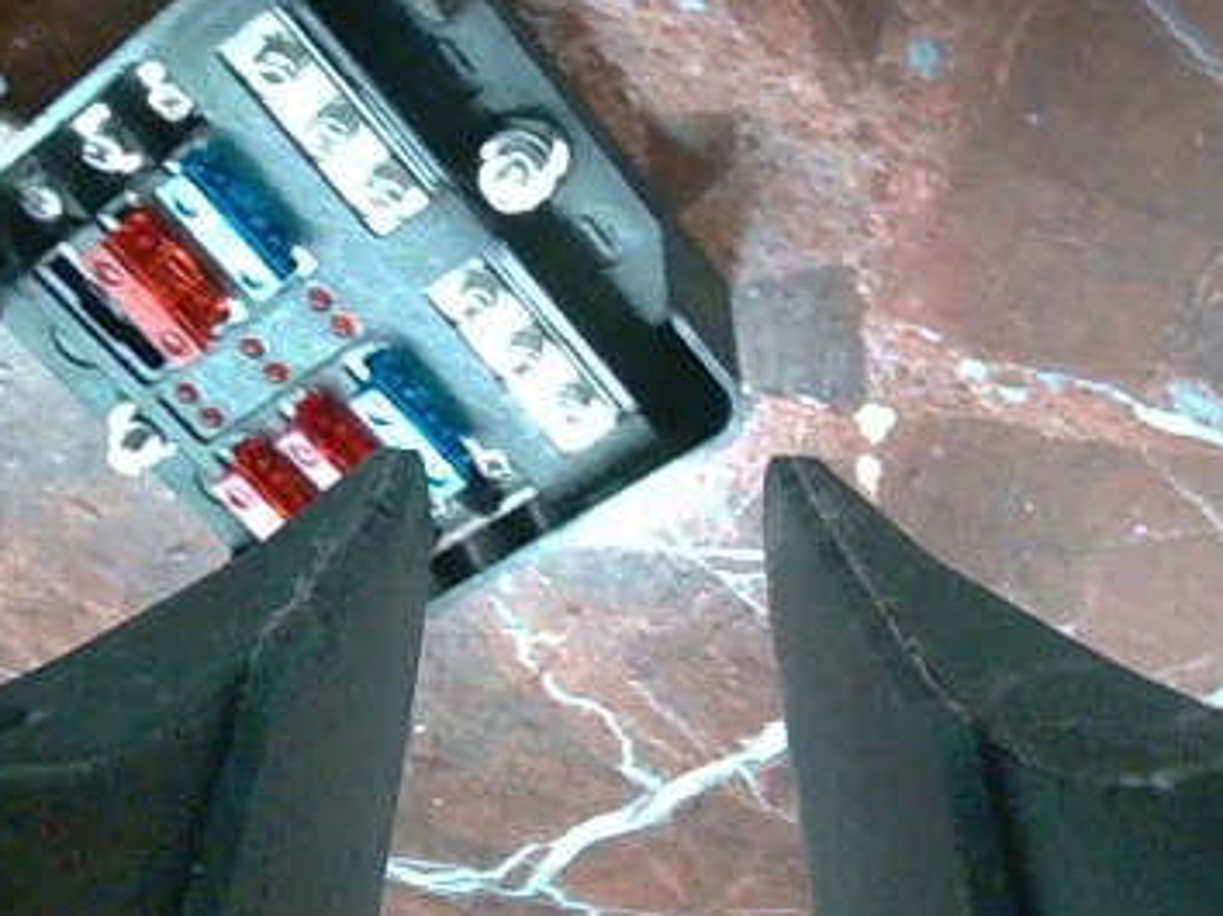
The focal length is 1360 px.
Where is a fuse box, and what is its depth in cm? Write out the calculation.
Location: (323, 229)
Opposite edges: (113, 56), (494, 561)
Size in the image = √((494 − 113)² + (561 − 56)²) = 633 px
Physical size ≈ 8.6 cm
Distance from the camera = focal length × physical size ÷ size in the image = 1360 × 8.6 ÷ 633 = 18.5 cm
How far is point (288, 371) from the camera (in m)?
0.18
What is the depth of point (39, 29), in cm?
18.9
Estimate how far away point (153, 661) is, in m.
0.08
